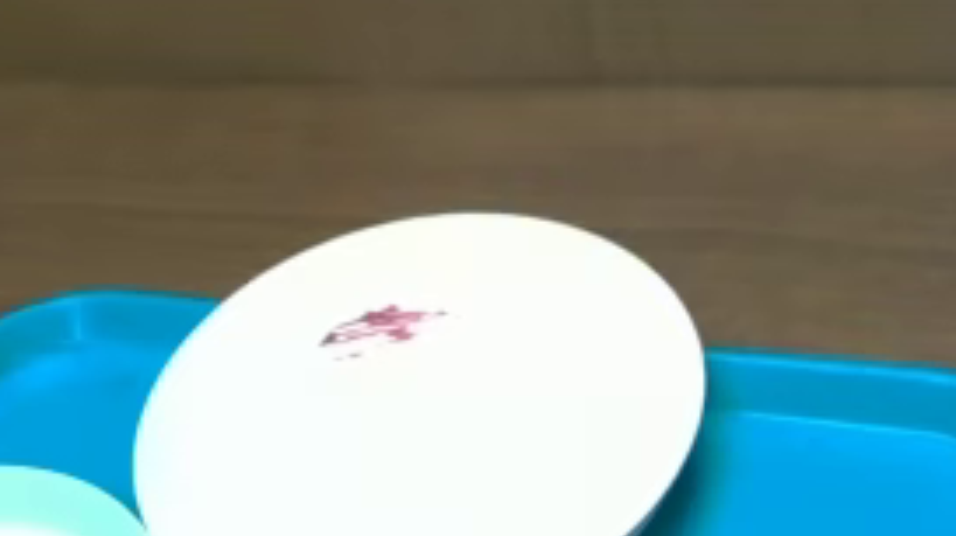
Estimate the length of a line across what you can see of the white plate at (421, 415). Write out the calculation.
Physical span ≈ 18.2 cm
Edge pixels: (148, 520), (692, 326)
Span in pixels = √((692 − 148)² + (520 − 326)²) = 578 px
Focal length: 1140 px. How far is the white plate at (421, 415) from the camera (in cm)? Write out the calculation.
Depth = focal length × physical span ÷ span in pixels = 1140 × 18.2 ÷ 578 = 35.9 cm
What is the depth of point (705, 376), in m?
0.391
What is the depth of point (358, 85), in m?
0.706
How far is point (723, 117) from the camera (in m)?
0.592
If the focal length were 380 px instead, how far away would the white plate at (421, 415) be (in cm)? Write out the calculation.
Depth = focal length × physical span ÷ span in pixels = 380 × 18.2 ÷ 578 = 12.0 cm
